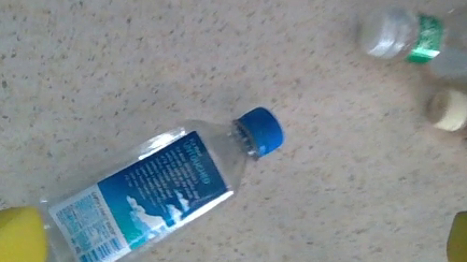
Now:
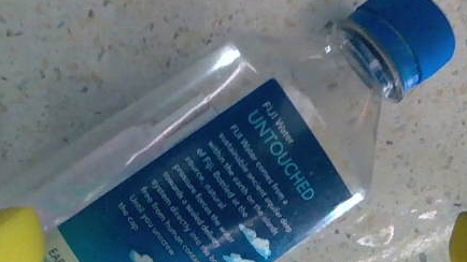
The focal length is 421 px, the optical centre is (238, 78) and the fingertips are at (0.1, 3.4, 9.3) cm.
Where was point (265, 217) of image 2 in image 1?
[186, 188]
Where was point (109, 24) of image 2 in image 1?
[124, 118]
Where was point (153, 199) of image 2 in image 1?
[140, 174]
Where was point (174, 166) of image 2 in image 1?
[150, 161]
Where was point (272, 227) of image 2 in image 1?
[189, 194]
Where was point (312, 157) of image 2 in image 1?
[211, 168]
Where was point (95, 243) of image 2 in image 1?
[112, 190]
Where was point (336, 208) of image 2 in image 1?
[221, 195]
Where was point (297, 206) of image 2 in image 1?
[201, 186]
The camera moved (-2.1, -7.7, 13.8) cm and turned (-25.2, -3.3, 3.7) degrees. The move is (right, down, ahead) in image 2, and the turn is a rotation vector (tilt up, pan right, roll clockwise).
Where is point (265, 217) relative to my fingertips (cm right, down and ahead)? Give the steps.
In image 1: (186, 188)
Lens distortion: small
Without the rotation = (186, 188) rotated by (25.2, 3.3, -3.7) degrees = (213, 2)
Parallax in y = 2 - 217 = -215 px
Pixels from centre = 2 - 78 = -76 px
Depth = (focal length × move down - pixels from centre × move ahead) / parallax = (421 × (-7.7) - (-76) × 13.8) / (-215) = (-3241.7 - (-1048.8)) / (-215) = -2192.9 / (-215) = 10.2 cm
Right of the camera = (x - centre x) × depth / focal length = (265 - 238) × 10.2 / 421 = 0.7 cm
Down from the camera = (y - centre y) × depth / focal length = (217 - 78) × 10.2 / 421 = 3.4 cm
From the fingertips = (right, down, depth) - fingertips = (0.7, 3.4, 10.2) - (0.1, 3.4, 9.3) = (0.6, 0.0, 0.9) cm
Between the fingers? maybe
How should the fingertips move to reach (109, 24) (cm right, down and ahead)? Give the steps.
In image 1: (124, 118)
Lens distortion: small
Without the rotation = (124, 118) rotated by (25.2, 3.3, -3.7) degrees = (141, -65)
Parallax in y = -65 - 24 = -89 px
Pixels from centre = -65 - 78 = -143 px
Depth = (focal length × move down - pixels from centre × move ahead) / parallax = (421 × (-7.7) - (-143) × 13.8) / (-89) = (-3241.7 - (-1973.4)) / (-89) = -1268.3 / (-89) = 14.3 cm
Right of the camera = (x - centre x) × depth / focal length = (109 - 238) × 14.3 / 421 = -4.4 cm
Down from the camera = (y - centre y) × depth / focal length = (24 - 78) × 14.3 / 421 = -1.8 cm
From the fingertips = (right, down, depth) - fingertips = (-4.4, -1.8, 14.3) - (0.1, 3.4, 9.3) = (-4.5, -5.2, 5.0) cm
Between the fingers? no
